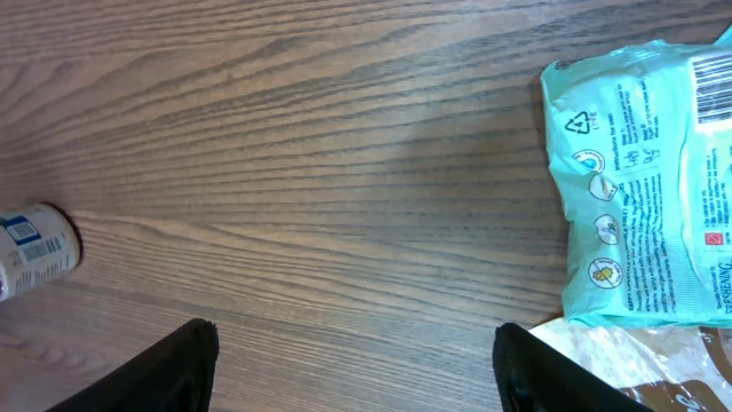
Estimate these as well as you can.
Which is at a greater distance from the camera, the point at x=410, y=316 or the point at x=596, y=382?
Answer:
The point at x=410, y=316.
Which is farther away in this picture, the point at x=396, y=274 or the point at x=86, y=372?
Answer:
The point at x=86, y=372.
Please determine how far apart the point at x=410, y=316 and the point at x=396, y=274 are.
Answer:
About 3.0 cm.
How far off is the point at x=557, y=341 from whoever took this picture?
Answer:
About 20.6 cm.
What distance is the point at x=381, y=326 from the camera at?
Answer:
About 24.7 cm.
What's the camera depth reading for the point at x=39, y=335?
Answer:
About 40.0 cm.
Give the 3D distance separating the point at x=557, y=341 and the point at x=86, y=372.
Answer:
About 45.6 cm.
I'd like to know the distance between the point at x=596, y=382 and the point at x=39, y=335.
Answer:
About 52.8 cm.
